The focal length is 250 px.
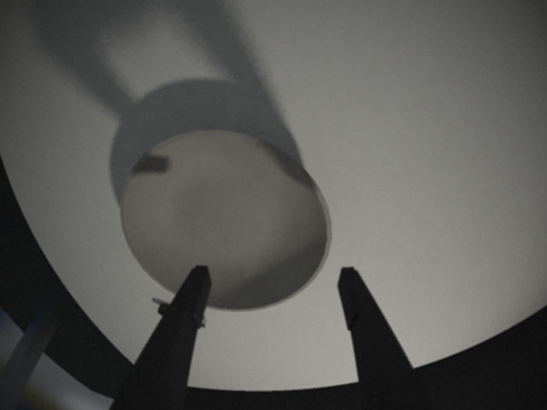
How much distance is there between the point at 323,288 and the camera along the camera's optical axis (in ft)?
0.706

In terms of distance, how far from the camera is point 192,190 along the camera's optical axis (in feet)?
0.539

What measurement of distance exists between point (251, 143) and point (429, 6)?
0.155 meters

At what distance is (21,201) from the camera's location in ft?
0.571

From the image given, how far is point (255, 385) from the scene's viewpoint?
13.43 inches

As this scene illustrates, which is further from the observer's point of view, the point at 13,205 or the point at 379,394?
the point at 13,205

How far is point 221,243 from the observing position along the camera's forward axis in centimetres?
18.6

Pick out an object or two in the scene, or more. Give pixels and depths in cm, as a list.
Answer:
- bowl (226,218): 17.5 cm

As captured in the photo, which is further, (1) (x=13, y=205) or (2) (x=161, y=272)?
(1) (x=13, y=205)

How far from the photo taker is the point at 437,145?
14.9 cm

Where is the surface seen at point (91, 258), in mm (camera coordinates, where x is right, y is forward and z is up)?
(-194, 206, -57)

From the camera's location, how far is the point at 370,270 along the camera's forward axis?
0.205m

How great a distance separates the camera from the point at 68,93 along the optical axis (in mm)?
129

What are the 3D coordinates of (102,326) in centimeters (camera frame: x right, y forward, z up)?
(-25.9, 27.5, -18.4)

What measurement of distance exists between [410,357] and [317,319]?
236 millimetres

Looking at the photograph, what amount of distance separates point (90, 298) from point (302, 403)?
48.2 centimetres

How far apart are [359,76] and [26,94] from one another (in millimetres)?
276
